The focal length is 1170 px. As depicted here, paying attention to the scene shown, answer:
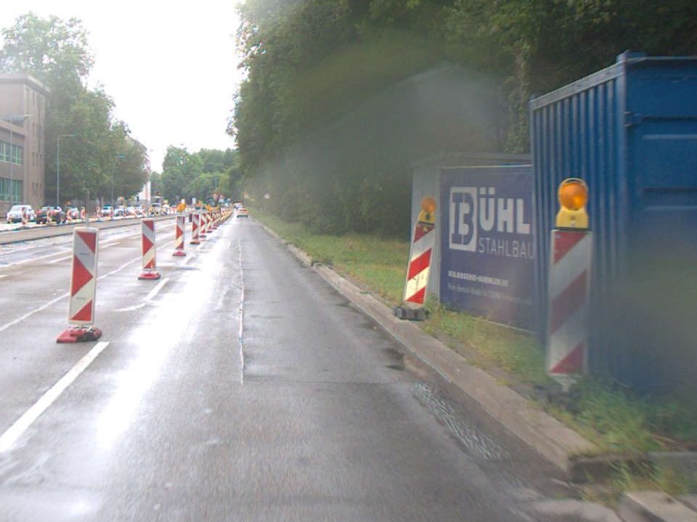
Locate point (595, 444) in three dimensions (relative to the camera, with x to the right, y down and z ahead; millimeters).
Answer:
(1477, 1046, 7194)

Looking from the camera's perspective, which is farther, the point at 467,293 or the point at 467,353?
the point at 467,293

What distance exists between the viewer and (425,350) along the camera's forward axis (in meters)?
12.6

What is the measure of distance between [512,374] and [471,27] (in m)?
14.5

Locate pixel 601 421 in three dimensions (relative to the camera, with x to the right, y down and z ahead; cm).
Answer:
(166, 100, 786)

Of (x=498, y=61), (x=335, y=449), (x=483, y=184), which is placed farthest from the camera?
(x=498, y=61)

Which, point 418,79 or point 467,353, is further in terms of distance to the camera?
point 418,79

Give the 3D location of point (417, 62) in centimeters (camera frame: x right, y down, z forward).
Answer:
(165, -457, 2822)

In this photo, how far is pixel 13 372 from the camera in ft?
35.5

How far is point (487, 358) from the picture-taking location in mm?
10977

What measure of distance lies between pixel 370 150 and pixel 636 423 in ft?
120

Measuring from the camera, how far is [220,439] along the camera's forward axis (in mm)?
7809

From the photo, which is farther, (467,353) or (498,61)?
(498,61)

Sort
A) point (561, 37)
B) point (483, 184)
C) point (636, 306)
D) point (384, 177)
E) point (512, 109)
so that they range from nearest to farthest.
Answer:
point (636, 306) < point (483, 184) < point (561, 37) < point (512, 109) < point (384, 177)

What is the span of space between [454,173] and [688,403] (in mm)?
7598

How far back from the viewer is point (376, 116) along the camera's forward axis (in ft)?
146

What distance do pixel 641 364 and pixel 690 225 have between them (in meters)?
0.99

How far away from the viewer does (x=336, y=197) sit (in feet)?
169

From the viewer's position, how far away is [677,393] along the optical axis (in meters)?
8.34

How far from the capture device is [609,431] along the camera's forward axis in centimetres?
743

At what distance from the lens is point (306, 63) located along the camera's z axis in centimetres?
5582

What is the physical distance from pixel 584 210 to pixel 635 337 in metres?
1.55

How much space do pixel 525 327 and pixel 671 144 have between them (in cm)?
529
